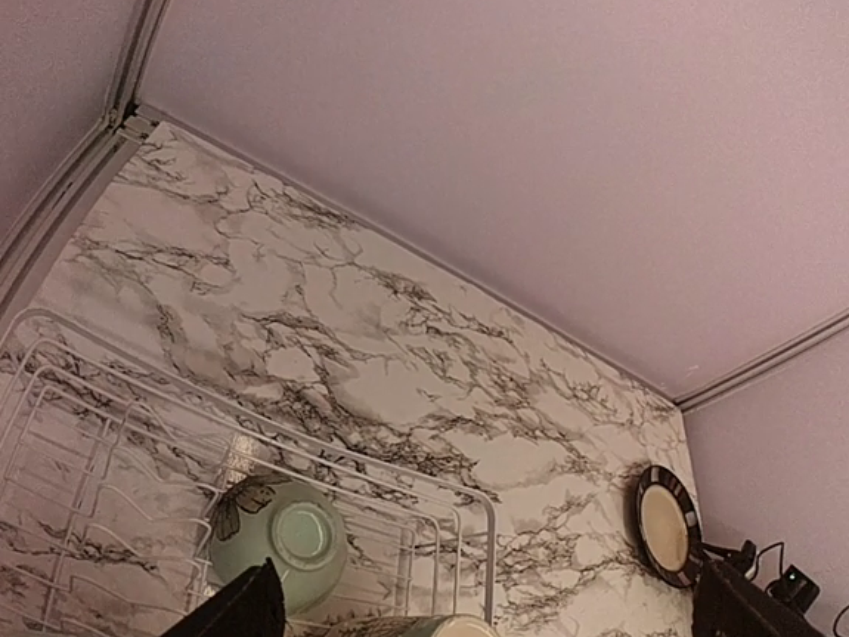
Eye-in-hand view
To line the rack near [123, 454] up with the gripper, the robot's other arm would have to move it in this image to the right.
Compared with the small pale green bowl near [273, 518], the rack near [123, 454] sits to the left in the photo.
